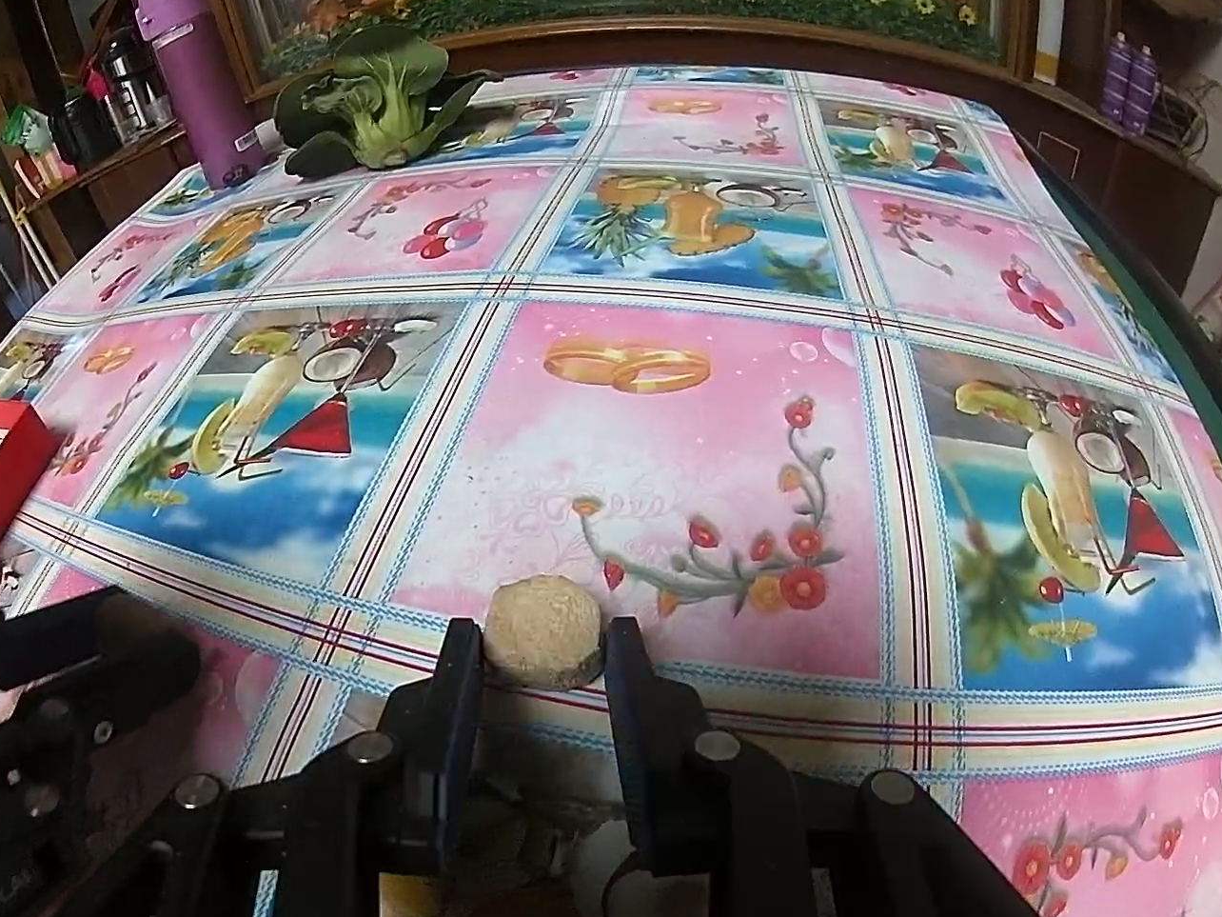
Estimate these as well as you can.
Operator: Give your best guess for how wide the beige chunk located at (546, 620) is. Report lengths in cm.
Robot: Roughly 2.3 cm
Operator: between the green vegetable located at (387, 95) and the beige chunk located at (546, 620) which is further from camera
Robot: The green vegetable
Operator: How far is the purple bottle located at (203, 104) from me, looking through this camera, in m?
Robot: Roughly 0.366 m
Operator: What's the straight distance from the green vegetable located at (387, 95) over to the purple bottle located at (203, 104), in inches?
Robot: Roughly 8.5 in
